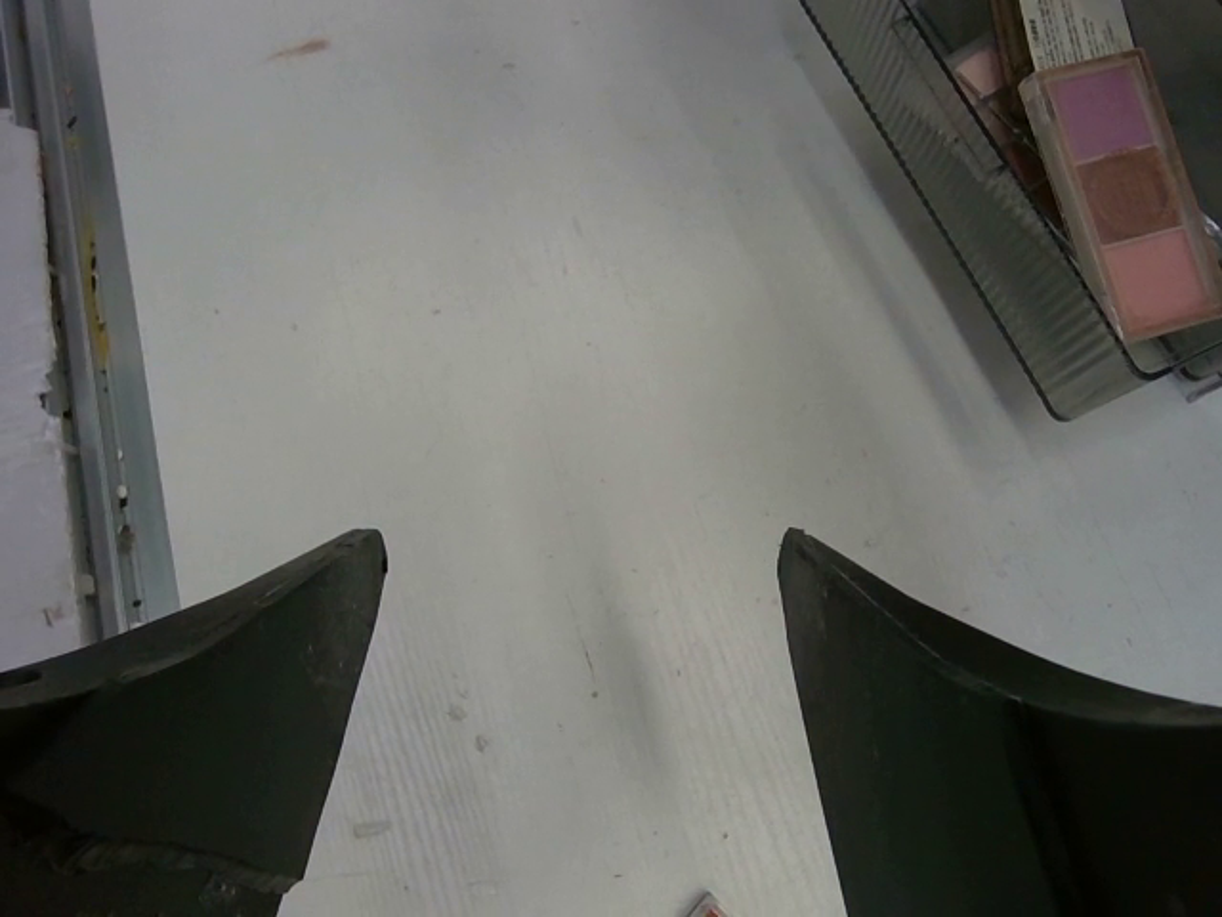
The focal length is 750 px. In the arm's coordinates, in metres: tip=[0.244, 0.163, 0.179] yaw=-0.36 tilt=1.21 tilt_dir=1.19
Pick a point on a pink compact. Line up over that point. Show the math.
Pink compact: pixel (1096, 113)
Spot straight below the gripper: (580, 635)
Gap right in the image ≈ 0.188 m
Gap up in the image ≈ 0.181 m
Image right, in the arm's axes = (cos(yaw), sin(yaw)) = (cos(-0.36), sin(-0.36)) = (0.936, -0.352)
Image up, in the arm's axes = (-sin(yaw), cos(yaw)) = (0.352, 0.936)
Move = gap right × image right + gap up × image up = 0.188 × (0.936, -0.352) + 0.181 × (0.352, 0.936) = (0.240, 0.103) m
Goal = tip + move = (0.244, 0.163) + (0.240, 0.103) = (0.484, 0.266) m
Length of the move = √(0.240² + 0.103²) = 0.261 m
Lined up already (within 0.02 m)? 0.261 ≥ 0.02, so no
